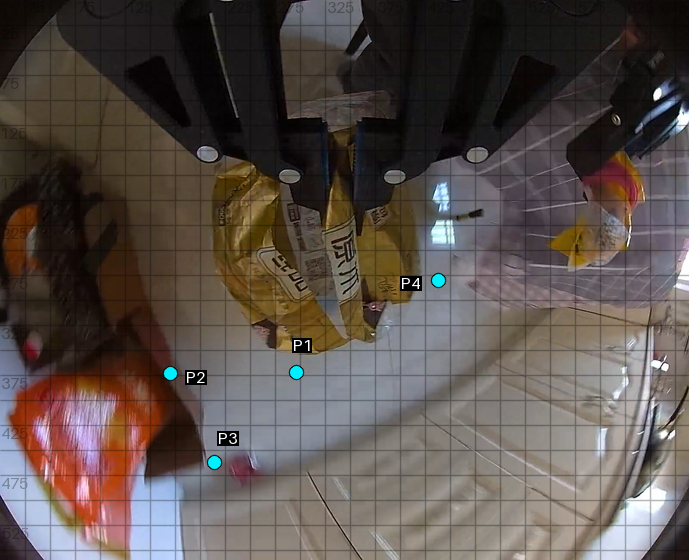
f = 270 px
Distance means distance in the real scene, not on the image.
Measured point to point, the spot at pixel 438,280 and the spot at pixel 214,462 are 0.907 metres apart.
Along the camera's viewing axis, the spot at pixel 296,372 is 0.670 metres out.
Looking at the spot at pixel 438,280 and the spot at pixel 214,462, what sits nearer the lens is the spot at pixel 214,462.
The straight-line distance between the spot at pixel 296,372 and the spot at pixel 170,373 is 0.340 metres.
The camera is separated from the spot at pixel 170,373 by 0.397 metres.
